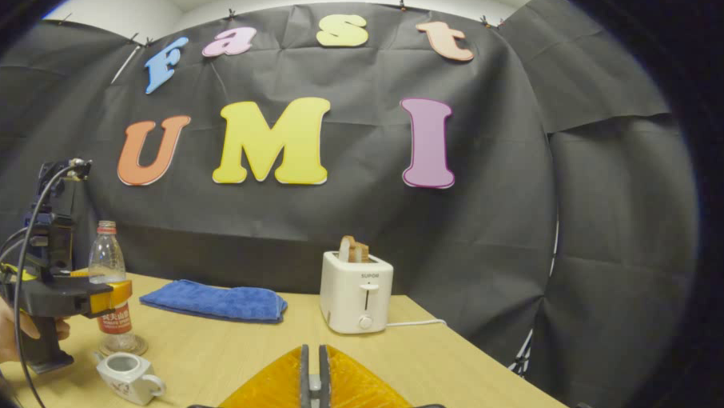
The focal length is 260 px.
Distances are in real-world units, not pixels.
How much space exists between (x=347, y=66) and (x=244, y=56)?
410mm

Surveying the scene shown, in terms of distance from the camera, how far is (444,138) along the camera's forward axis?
2.255 feet

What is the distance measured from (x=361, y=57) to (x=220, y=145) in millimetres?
601

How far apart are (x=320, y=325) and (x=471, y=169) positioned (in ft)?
1.966

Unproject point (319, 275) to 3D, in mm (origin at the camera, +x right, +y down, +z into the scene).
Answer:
(-117, 228, 692)

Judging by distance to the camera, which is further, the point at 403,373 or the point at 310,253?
the point at 310,253

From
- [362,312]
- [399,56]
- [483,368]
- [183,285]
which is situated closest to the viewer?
[483,368]

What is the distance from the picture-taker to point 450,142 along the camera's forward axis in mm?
687

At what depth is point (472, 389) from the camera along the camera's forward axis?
25.4 centimetres

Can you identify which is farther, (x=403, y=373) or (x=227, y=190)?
(x=227, y=190)

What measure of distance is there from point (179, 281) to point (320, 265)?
44.0cm

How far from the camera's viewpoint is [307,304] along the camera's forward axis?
24.14 inches

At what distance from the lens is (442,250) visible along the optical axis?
0.690 meters

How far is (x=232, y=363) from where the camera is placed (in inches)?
11.55

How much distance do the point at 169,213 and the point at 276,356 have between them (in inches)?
24.59

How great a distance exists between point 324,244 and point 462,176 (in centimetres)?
44.0

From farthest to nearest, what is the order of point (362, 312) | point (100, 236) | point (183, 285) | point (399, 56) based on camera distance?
1. point (399, 56)
2. point (183, 285)
3. point (362, 312)
4. point (100, 236)

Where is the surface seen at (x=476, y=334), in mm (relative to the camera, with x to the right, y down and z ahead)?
(360, 414, 614)

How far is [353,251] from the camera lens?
564mm

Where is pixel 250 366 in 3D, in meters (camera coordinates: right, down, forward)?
(-0.164, 0.286, 0.296)

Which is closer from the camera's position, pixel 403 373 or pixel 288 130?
pixel 403 373

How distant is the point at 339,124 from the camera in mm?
728

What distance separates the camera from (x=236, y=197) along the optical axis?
0.685m
